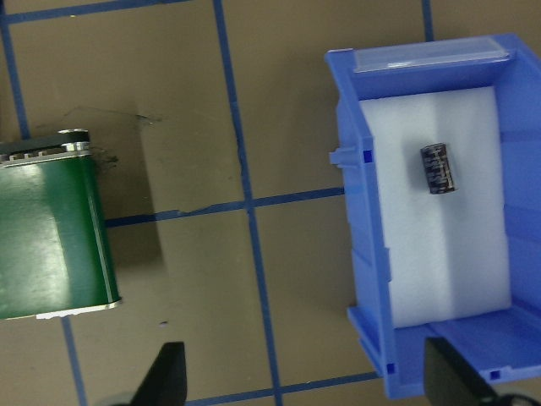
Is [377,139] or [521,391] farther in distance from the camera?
[521,391]

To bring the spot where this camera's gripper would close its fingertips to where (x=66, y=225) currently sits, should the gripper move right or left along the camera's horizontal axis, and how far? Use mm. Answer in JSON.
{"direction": "left", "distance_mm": 220}

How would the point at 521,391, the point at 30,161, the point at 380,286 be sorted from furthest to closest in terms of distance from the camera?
the point at 521,391, the point at 30,161, the point at 380,286

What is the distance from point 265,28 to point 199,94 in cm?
10.5

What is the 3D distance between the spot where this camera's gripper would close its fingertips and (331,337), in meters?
0.350

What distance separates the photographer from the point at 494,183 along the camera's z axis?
0.455 meters

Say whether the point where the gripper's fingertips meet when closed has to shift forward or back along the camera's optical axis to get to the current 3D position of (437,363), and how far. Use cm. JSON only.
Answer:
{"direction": "back", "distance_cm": 2.7}

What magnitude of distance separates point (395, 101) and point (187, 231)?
283 millimetres

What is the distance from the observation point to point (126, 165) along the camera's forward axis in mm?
450

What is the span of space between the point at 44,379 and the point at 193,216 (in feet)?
0.895

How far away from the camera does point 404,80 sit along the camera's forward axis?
1.352ft

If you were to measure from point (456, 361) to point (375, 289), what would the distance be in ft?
0.744

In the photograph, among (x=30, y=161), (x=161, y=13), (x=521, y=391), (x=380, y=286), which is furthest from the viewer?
(x=521, y=391)

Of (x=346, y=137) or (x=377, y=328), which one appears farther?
(x=346, y=137)

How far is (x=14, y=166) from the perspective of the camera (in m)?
0.381

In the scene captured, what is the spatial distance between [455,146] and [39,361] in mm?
558

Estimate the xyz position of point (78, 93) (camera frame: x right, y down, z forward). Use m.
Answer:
(-0.223, -0.121, 0.439)

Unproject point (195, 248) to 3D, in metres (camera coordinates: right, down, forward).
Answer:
(-0.095, 0.057, 0.466)

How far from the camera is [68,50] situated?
434 mm

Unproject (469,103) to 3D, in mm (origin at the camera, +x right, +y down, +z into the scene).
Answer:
(222, -111, 446)

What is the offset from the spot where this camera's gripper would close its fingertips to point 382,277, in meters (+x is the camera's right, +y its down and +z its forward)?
(0.083, 0.007, 0.182)

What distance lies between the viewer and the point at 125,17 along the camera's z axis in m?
0.433

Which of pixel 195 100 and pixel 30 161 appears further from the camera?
pixel 195 100

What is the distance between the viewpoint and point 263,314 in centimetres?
47.9

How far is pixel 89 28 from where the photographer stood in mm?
433

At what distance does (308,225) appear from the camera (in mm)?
469

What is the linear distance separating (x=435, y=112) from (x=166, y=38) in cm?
31.6
